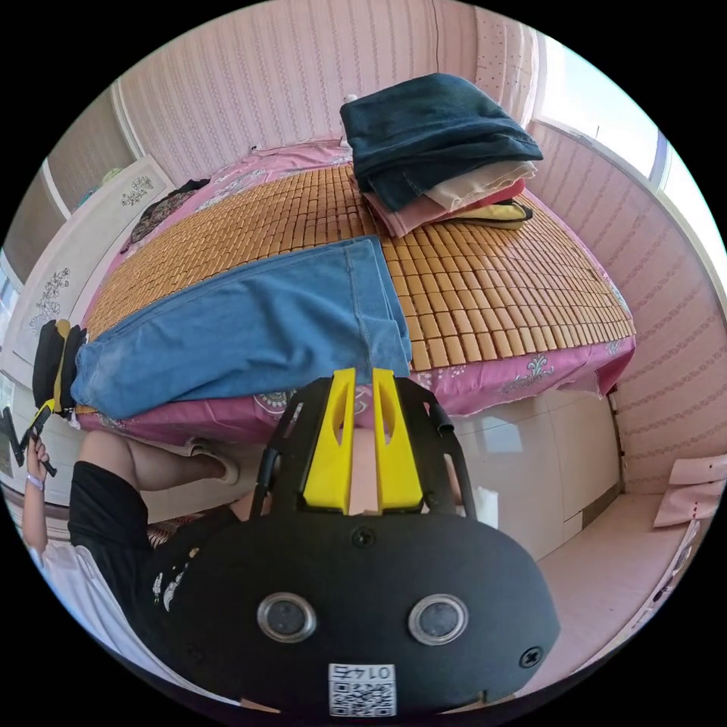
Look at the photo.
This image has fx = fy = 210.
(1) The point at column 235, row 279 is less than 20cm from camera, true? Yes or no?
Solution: No
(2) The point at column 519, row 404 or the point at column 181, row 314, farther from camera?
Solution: The point at column 519, row 404
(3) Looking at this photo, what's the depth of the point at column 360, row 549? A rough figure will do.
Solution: Roughly 4cm
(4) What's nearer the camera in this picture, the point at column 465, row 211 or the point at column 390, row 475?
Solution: The point at column 390, row 475
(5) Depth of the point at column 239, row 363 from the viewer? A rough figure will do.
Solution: Roughly 29cm
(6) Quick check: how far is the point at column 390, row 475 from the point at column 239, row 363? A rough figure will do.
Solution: Roughly 30cm
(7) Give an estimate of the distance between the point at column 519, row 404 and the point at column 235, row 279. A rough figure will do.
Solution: Roughly 104cm
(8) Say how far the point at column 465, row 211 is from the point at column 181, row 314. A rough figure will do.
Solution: Roughly 64cm
